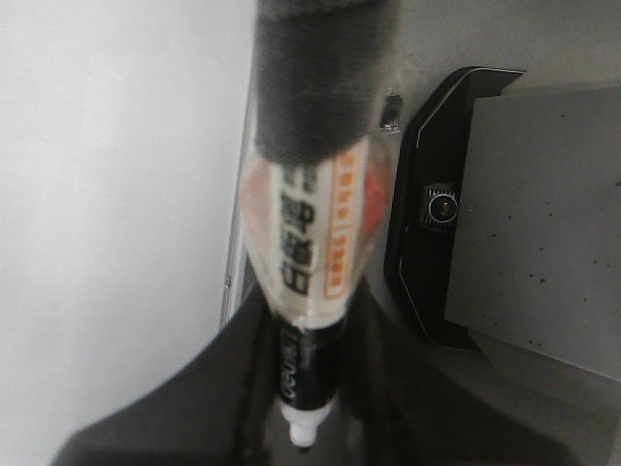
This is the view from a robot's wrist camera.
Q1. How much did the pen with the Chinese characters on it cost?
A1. Can't tell from the photo

Q2. From where the camera is, is the spot at (241, 250) the more distant one compared to the marker @ (310, 243)?
A2. Yes

Q3. Checking: how far is the spot at (533, 355) from the marker @ (310, 243)? Roughly is fine.
A3. roughly 59 centimeters

Q4. Out of the spot at (124, 114) and the spot at (237, 206), which one is the farther away?
A4. The spot at (237, 206) sits farther back.

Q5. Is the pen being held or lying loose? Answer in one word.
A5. Held

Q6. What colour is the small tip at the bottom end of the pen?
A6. White

Q7. the spot at (323, 222) further from lens than the spot at (195, 222)
A7. No

